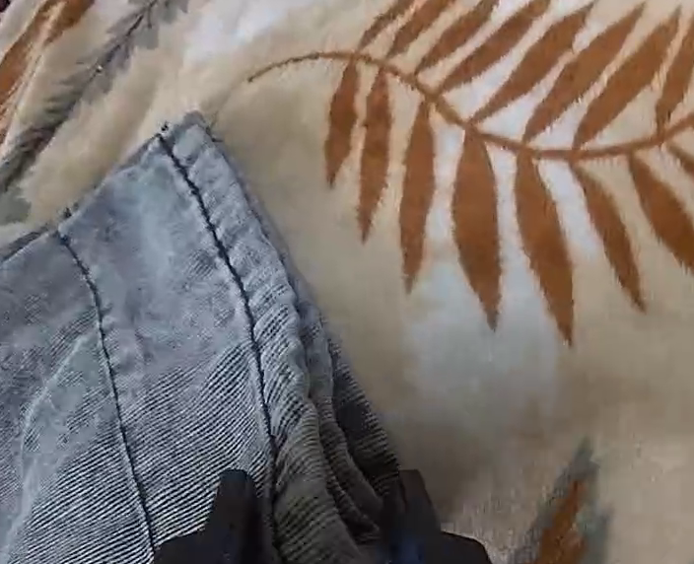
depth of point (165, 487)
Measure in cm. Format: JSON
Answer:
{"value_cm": 14.6}
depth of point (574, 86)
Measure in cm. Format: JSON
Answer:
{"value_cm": 15.6}
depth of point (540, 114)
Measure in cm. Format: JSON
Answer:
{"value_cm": 15.8}
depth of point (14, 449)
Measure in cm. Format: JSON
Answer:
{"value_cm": 18.2}
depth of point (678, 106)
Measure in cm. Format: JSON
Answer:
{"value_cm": 13.9}
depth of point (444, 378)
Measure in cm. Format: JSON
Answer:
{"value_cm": 14.3}
